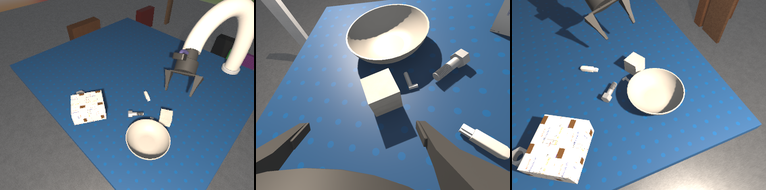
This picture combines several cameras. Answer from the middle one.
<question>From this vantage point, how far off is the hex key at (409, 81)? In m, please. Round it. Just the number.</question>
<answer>0.25</answer>
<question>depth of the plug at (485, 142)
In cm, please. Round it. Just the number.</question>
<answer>18</answer>
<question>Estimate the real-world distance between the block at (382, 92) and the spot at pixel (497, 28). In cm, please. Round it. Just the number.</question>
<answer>25</answer>
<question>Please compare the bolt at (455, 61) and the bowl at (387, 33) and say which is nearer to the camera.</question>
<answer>bolt</answer>
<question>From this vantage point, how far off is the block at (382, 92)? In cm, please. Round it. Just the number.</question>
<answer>20</answer>
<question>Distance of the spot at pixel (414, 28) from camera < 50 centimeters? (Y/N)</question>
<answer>Y</answer>
